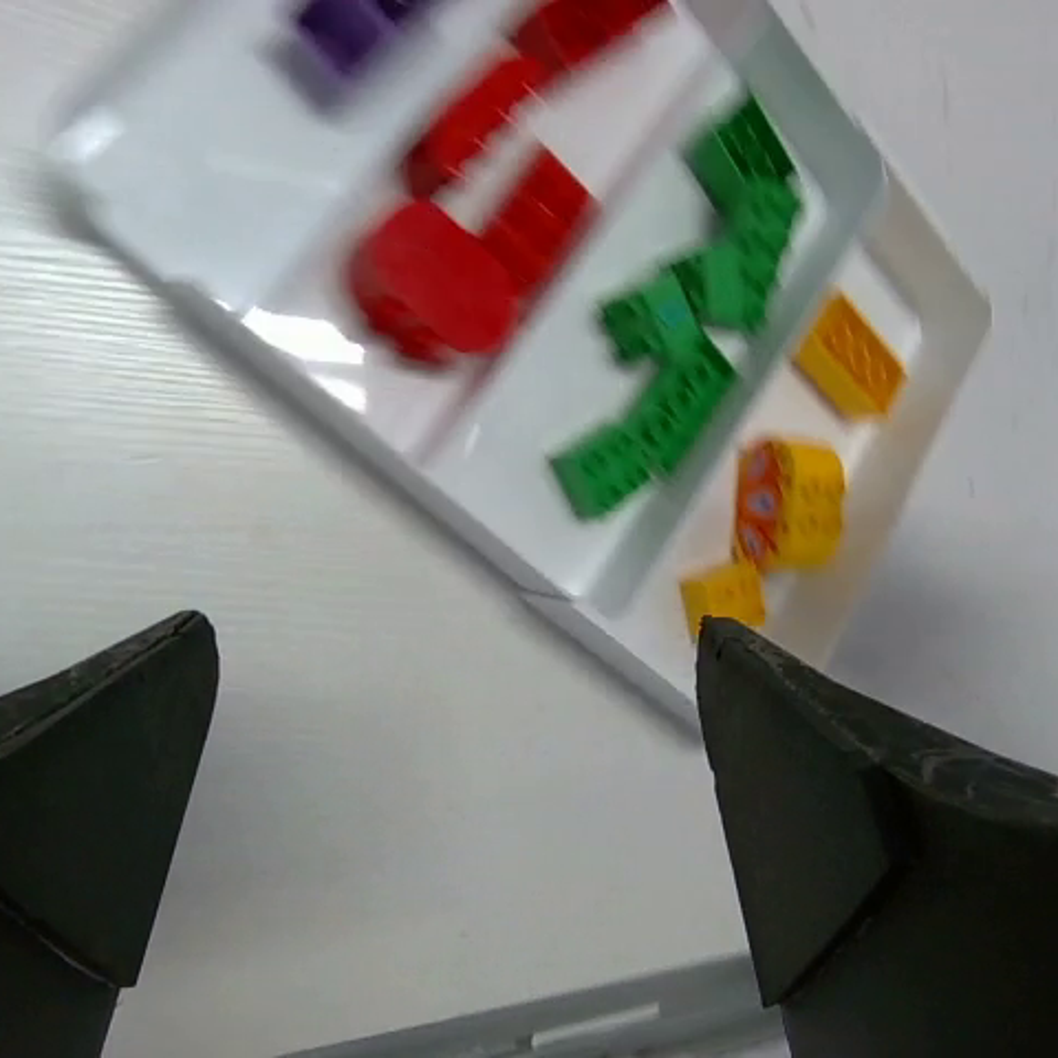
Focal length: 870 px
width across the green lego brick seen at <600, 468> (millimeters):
36
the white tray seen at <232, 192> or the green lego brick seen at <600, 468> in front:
white tray
